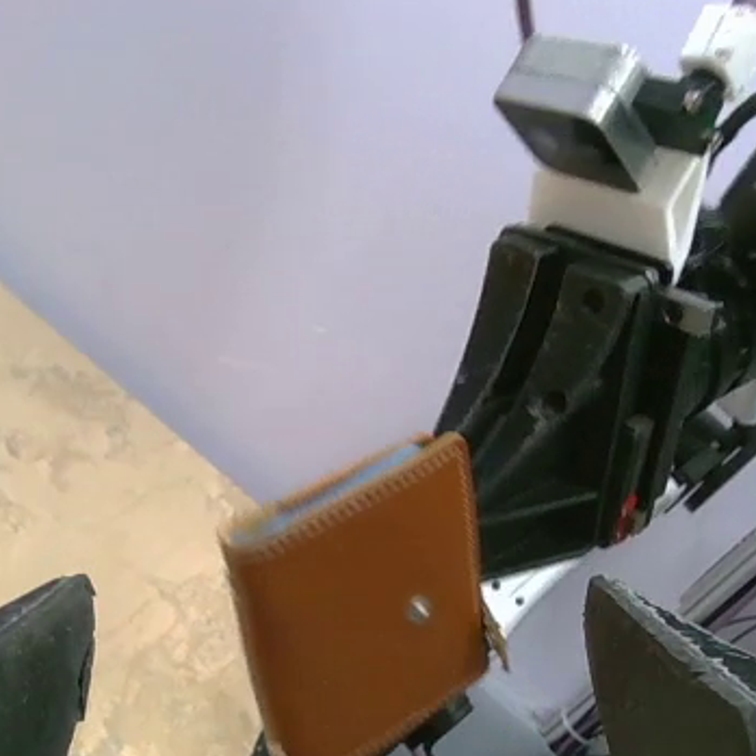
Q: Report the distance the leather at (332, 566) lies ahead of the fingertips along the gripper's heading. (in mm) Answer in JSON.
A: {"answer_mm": 50}
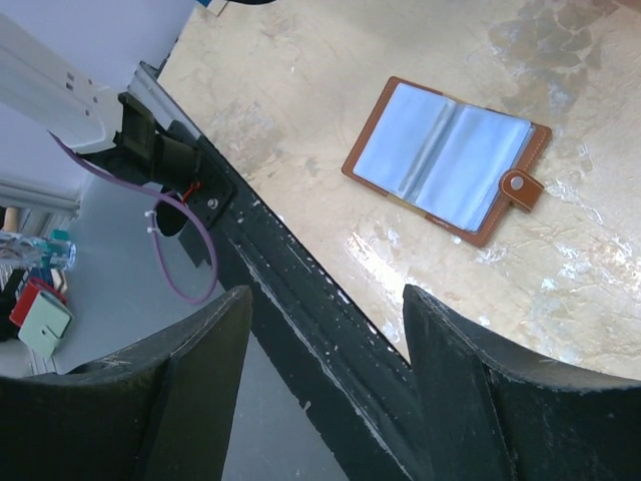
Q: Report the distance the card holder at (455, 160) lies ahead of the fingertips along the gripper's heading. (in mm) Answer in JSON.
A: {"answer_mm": 184}
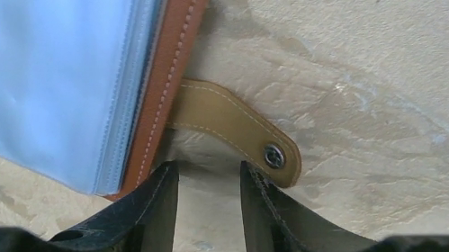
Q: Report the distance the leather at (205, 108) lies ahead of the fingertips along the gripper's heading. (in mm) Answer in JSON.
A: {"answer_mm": 10}
